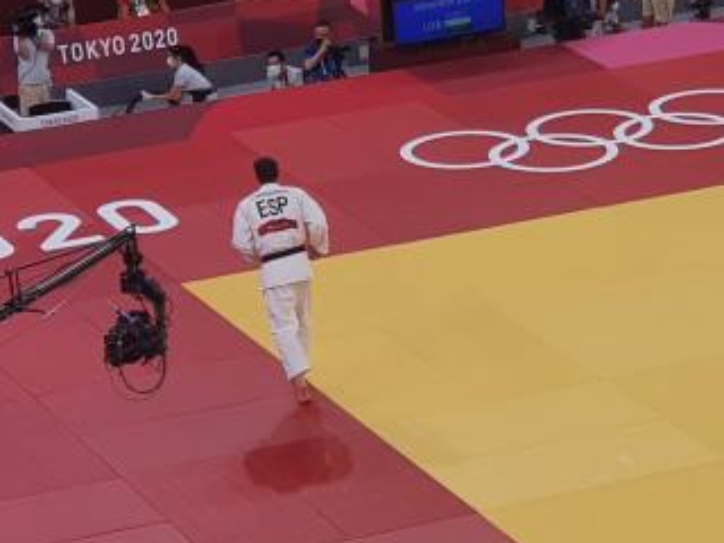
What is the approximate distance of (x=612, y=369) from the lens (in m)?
24.5

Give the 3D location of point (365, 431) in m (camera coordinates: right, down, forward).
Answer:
(0.03, 1.30, 23.65)

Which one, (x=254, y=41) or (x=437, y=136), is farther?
(x=254, y=41)

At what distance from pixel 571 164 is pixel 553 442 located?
695cm

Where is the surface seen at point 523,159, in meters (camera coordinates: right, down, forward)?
(1.68, -1.16, 29.97)

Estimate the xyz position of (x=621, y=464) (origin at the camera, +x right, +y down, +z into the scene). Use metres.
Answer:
(2.04, 1.52, 22.71)

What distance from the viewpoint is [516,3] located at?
37925mm

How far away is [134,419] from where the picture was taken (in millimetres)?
24051

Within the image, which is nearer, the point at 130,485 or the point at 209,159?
the point at 130,485

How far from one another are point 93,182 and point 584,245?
5.59m

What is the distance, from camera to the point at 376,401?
24.2 m

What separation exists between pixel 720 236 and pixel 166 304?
217 inches

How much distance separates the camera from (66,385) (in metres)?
24.8

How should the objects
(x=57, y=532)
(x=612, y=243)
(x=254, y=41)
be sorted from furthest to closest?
(x=254, y=41) > (x=612, y=243) > (x=57, y=532)

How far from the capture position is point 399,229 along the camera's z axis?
2814 cm

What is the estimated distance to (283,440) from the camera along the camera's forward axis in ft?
77.4

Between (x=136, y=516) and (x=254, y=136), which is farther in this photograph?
(x=254, y=136)

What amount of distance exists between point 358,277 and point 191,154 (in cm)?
433

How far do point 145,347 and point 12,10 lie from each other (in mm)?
15675

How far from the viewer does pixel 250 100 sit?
3239 cm

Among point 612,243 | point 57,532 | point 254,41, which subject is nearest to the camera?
point 57,532

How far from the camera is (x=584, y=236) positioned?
1085 inches

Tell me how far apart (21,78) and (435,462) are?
13.2m
